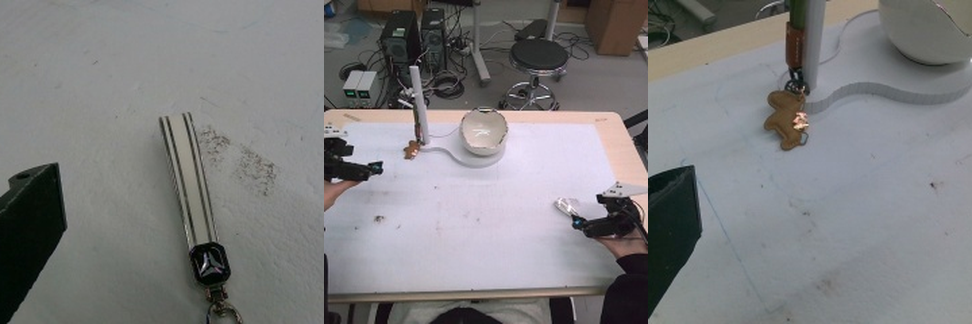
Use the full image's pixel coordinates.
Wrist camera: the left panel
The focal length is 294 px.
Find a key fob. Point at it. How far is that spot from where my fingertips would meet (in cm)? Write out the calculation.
Where the fingertips would meet: at (194, 184), depth ≈ 11.2 cm
Key fob: at (192, 189), depth ≈ 14.0 cm
Forward = object depth − fingertip depth = 14.0 − 11.2 = 2.8 cm
Right of the fingertips ≈ 0.2 cm
Down from the fingertips ≈ 0.5 cm
Total distance = √(forward² + right² + down²) = √(2.8² + 0.2² + 0.5²) = 2.9 cm
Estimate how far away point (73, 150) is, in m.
0.170
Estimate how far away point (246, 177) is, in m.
0.157
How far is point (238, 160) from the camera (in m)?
0.163
